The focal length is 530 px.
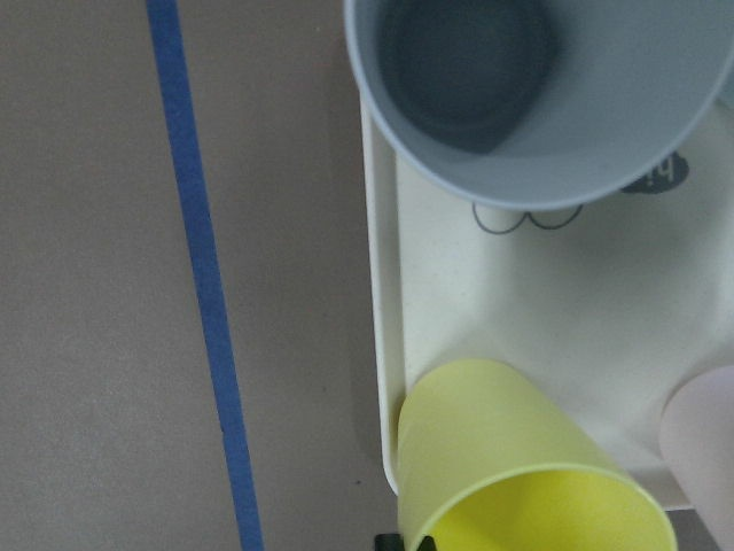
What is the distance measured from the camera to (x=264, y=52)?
17.6 cm

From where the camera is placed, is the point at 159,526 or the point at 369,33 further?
the point at 159,526

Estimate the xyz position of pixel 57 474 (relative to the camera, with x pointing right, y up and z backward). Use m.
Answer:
(-0.130, -0.082, -0.223)

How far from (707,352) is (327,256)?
6.24 inches

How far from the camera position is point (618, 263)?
20.2 centimetres

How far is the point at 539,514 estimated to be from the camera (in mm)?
196

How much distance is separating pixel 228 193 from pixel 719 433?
0.195 meters

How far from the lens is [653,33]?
12.2 centimetres

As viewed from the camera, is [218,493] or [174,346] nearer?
[174,346]

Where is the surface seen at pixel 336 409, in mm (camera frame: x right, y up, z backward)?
(-13, -53, -218)

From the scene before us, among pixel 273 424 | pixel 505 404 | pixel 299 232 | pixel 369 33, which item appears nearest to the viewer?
pixel 369 33

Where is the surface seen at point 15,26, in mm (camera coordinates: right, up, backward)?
(-114, 82, -171)

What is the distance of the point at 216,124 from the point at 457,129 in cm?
8.2

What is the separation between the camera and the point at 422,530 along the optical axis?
143 mm

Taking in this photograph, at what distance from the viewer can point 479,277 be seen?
0.662 ft

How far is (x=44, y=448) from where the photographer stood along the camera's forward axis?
0.219 m

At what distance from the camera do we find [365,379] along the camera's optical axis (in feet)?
0.703

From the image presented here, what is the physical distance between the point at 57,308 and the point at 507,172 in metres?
0.170

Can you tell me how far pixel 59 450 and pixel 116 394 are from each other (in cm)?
3.8

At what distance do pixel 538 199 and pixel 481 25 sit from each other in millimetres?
89

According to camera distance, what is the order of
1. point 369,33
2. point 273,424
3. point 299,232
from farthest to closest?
1. point 273,424
2. point 299,232
3. point 369,33

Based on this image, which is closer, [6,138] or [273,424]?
[6,138]

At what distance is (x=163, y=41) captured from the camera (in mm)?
174
